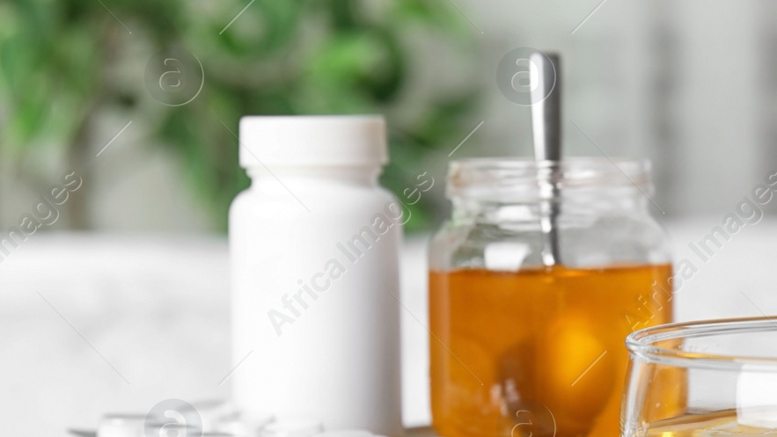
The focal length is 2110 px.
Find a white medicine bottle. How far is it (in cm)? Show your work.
Location: (315, 273)
Edge pixels: (310, 116), (321, 426)
Apparent size = sqrt((321 - 310)**2 + (426 - 116)**2) = 310 px
Real size ~ 8.4 cm
Depth = focal length * real size / apparent size = 2110 * 8.4 / 310 = 57.2 cm
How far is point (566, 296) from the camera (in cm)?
58.4
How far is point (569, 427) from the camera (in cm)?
58.1
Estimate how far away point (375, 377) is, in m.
0.57
